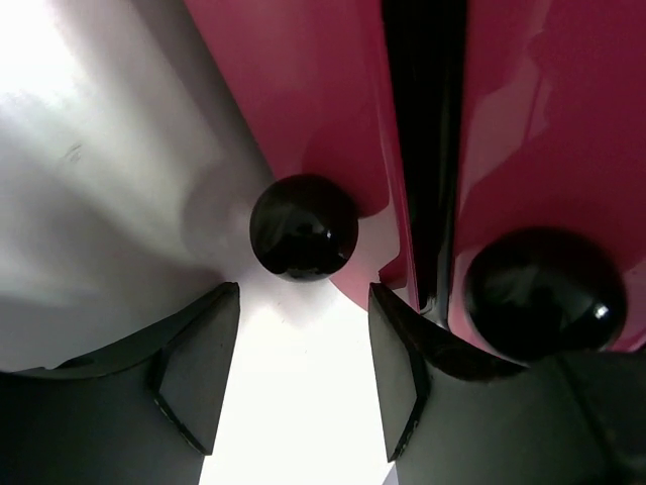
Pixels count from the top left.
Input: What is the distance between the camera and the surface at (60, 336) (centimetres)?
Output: Roughly 10.5 centimetres
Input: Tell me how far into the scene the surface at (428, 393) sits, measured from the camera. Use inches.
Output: Roughly 2.8 inches
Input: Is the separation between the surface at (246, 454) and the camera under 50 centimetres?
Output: Yep
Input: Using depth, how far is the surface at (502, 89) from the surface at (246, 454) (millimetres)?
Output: Roughly 222 millimetres
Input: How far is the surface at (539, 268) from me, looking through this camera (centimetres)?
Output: Roughly 7.8 centimetres
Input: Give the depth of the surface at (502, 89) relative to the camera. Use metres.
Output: Roughly 0.067 metres
